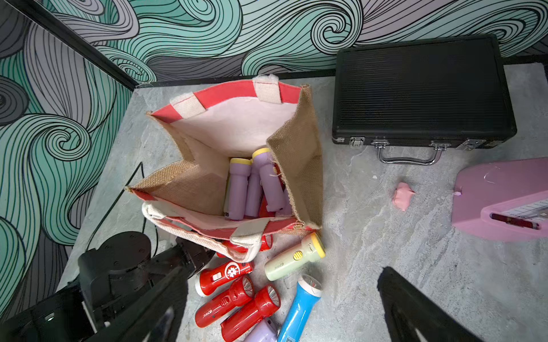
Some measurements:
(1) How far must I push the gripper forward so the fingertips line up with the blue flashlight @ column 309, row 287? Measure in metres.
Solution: 0.156 metres
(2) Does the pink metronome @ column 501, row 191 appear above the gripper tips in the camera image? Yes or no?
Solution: yes
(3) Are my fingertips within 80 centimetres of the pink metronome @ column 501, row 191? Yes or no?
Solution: yes
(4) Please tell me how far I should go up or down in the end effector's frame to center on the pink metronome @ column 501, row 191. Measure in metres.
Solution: down 0.059 metres
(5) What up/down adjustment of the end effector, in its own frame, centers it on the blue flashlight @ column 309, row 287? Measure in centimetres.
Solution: down 24.1 centimetres
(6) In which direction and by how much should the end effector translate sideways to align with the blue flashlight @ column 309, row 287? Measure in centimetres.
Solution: right 5.3 centimetres
